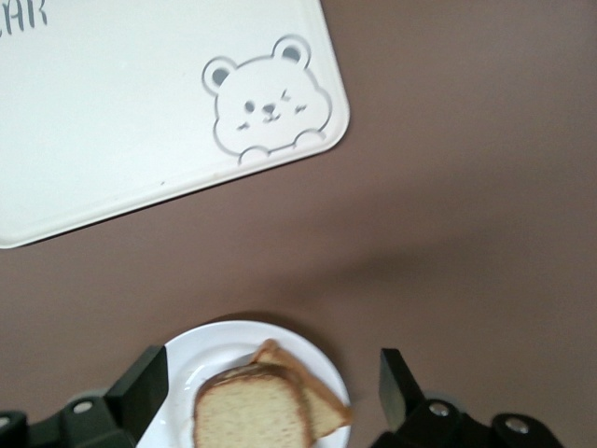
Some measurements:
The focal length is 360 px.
Input: Tell me which way, left or right, the TCP should go for the plate located at 187,365.
1) left
2) right
Output: 1
Input: Tell me which way, left or right, the TCP should go for the browner slice located at 326,404.
1) right
2) left
Output: 1
Input: How far forward is the plate located at 187,365, measured from the fingertips along where the gripper points?
1) 96 mm
2) 198 mm
3) 22 mm
4) 46 mm
Output: 2
Input: How far is the browner slice located at 326,404 in front of your fingers, counting only the direction they point?
1) 42 mm
2) 170 mm
3) 84 mm
Output: 2
